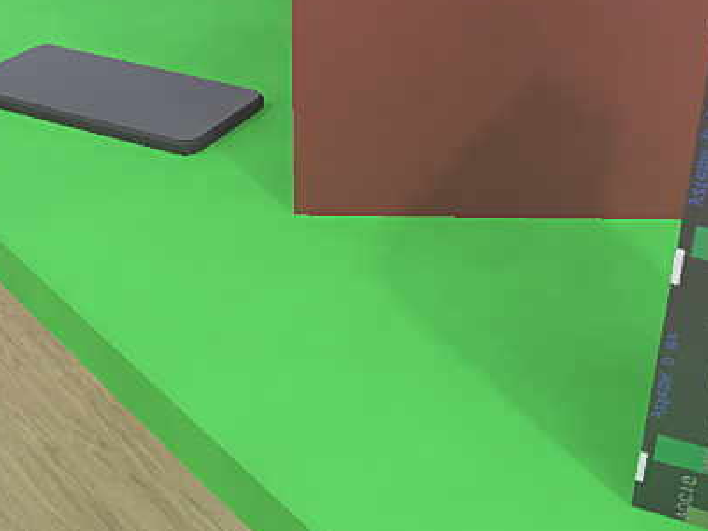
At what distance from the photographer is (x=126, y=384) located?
1.405 feet

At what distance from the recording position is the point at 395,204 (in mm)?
505

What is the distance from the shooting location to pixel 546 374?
0.411 metres

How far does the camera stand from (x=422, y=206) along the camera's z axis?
1.659ft

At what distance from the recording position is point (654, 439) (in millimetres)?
338

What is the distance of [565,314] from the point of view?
1.457 feet
